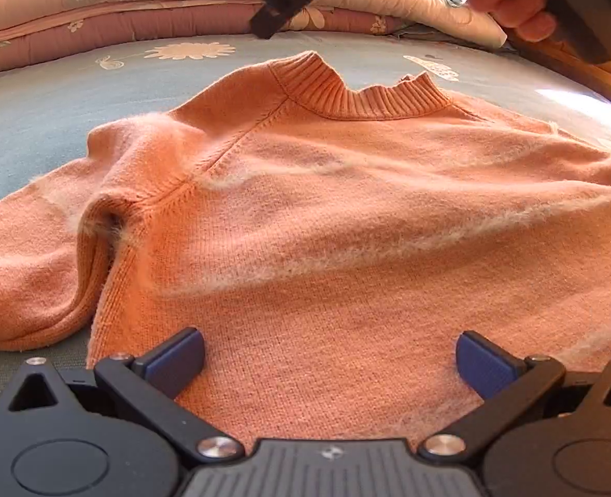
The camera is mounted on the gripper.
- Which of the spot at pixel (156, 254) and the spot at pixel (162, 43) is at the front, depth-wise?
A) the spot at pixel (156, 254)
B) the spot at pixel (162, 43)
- A
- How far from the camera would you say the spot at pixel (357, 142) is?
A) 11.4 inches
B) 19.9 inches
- A
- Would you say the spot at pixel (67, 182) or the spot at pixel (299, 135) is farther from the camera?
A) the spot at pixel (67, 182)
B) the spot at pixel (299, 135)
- B
